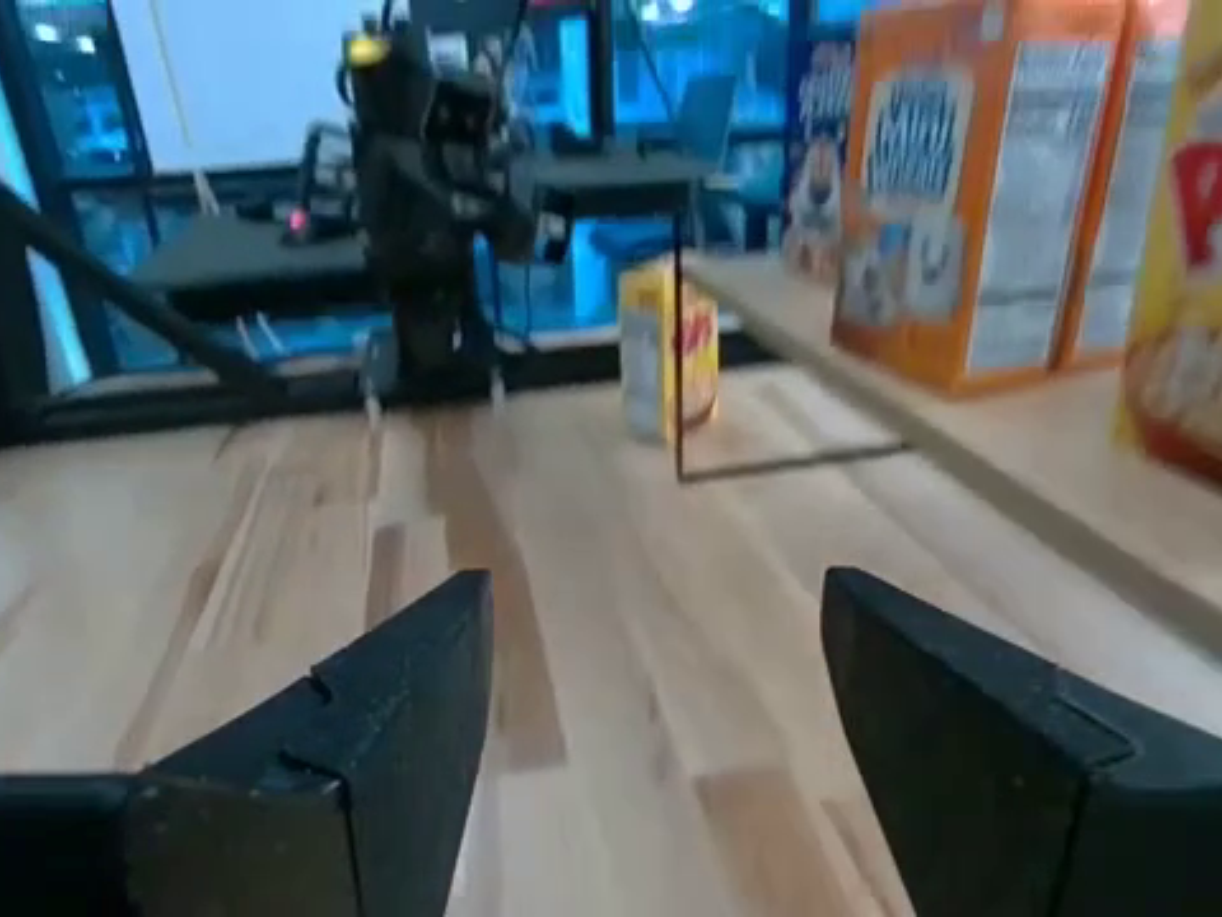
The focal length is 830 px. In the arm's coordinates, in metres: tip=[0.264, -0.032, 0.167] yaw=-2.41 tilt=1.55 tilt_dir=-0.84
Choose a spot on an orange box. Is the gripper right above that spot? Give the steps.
Orange box: at (1093, 332)
Spot straight below the gripper: below the image
Offset right in the image ≈ 0.161 m
Offset up in the image ≈ 0.184 m
Image right, in the arm's axes = (cos(yaw), sin(yaw)) = (cos(-2.41), sin(-2.41)) = (-0.744, -0.668)
Image up, in the arm's axes = (-sin(yaw), cos(yaw)) = (0.668, -0.744)
Move = offset right · image right + offset up · image up = 0.161 · (-0.744, -0.668) + 0.184 · (0.668, -0.744) = (0.003, -0.244) m
New position = tip + move = (0.264, -0.032) + (0.003, -0.244) = (0.267, -0.276) m
Distance to move = √(0.003² + (-0.244)²) = 0.244 m
Lined up (within 0.02 m)? 0.244 ≥ 0.02, so no
